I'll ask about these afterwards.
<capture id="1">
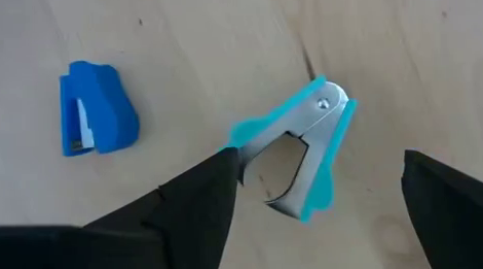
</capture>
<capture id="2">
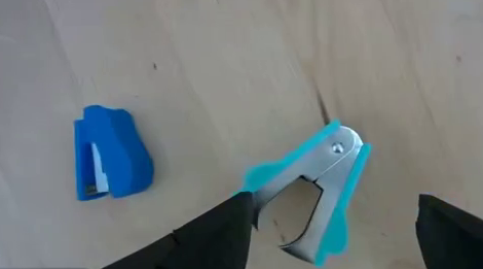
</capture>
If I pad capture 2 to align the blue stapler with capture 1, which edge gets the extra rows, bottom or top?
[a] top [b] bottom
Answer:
[b] bottom
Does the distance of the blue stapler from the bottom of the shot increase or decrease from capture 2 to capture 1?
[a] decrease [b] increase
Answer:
[b] increase
